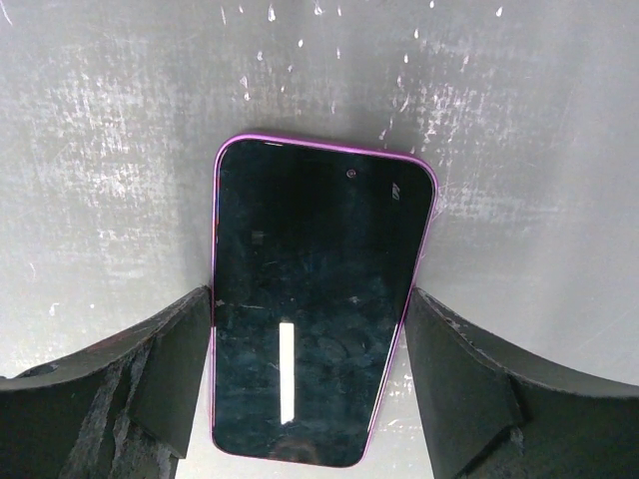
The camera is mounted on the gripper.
What's the camera depth reading for pixel 184,222?
[1] 37.0 centimeters
[2] 8.6 centimeters
[3] 22.8 centimeters
[4] 14.0 centimeters
=> [4] 14.0 centimeters
What's the camera depth reading for pixel 201,22?
[1] 5.7 centimeters
[2] 11.4 centimeters
[3] 22.8 centimeters
=> [2] 11.4 centimeters
What's the camera depth reading for pixel 399,118?
[1] 57.1 centimeters
[2] 12.4 centimeters
[3] 20.7 centimeters
[4] 34.4 centimeters
=> [2] 12.4 centimeters
What's the camera depth reading for pixel 474,33?
[1] 5.9 centimeters
[2] 11.4 centimeters
=> [2] 11.4 centimeters
What's the camera depth reading for pixel 458,126?
[1] 12.5 centimeters
[2] 24.5 centimeters
[3] 6.4 centimeters
=> [1] 12.5 centimeters
